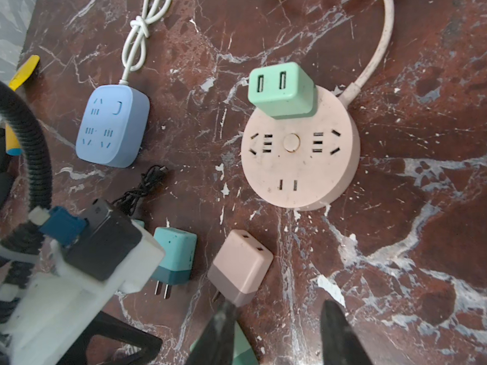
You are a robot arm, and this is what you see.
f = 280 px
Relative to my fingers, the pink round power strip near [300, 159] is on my right.
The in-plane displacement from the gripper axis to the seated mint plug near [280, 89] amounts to 0.7 centimeters right and 3.4 centimeters up.
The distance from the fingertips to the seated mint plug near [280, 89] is 13.9 centimeters.
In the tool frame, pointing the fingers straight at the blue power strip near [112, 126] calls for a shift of 19.6 centimeters left and 4.5 centimeters down.
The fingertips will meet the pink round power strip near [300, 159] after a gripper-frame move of 2.4 centimeters right, 2.1 centimeters down and 14.1 centimeters forward.
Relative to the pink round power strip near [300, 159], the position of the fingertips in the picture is lower.
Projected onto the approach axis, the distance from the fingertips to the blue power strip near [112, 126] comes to 26.8 centimeters.
